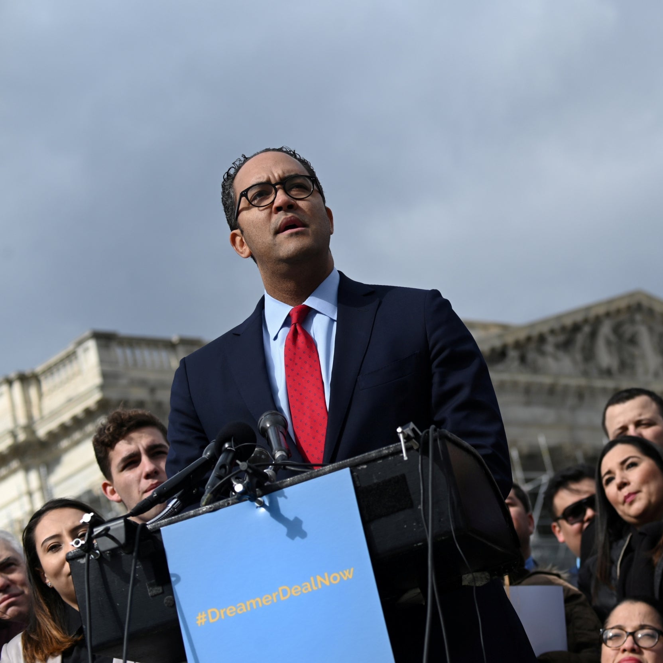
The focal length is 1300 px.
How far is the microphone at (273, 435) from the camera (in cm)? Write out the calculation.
Edges: (270, 410), (277, 462)
True size across the line of sight ≈ 11.4 cm
Size in pixels = √((277 − 270)² + (462 − 410)²) = 52 px
Distance from the camera = focal length × true size / size in pixels = 1300 × 11.4 / 52 = 285.0 cm
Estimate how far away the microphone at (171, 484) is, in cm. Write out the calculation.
Edges: (126, 517), (215, 444)
True size across the line of sight ≈ 24.4 cm
Size in pixels = √((215 − 126)² + (517 − 444)²) = 115 px
Distance from the camera = focal length × true size / size in pixels = 1300 × 24.4 / 115 = 275.8 cm
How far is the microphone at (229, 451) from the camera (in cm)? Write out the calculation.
Edges: (256, 433), (200, 501)
True size across the line of sight ≈ 18.4 cm
Size in pixels = √((256 − 200)² + (501 − 433)²) = 88 px
Distance from the camera = focal length × true size / size in pixels = 1300 × 18.4 / 88 = 271.8 cm
